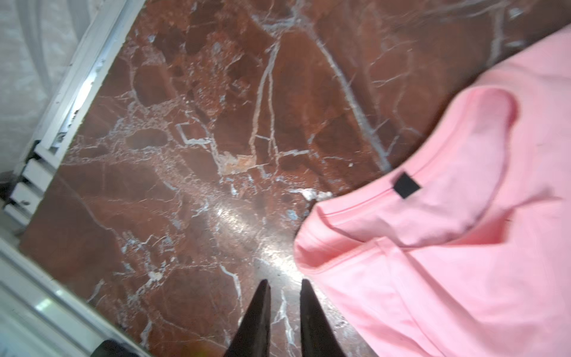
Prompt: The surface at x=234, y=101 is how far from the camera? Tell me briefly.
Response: The distance from the camera to the surface at x=234, y=101 is 17.0cm.

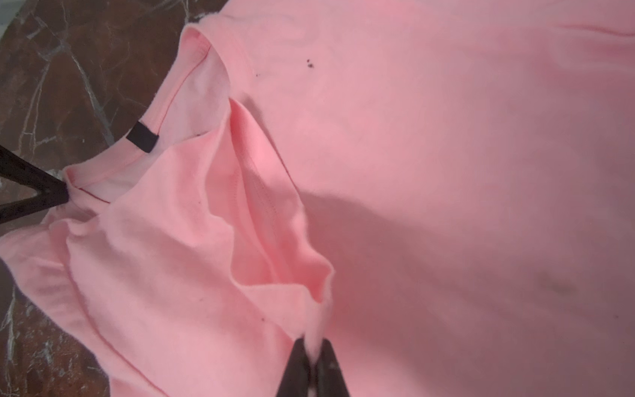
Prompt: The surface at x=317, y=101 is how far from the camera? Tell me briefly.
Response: The distance from the camera to the surface at x=317, y=101 is 16.4cm.

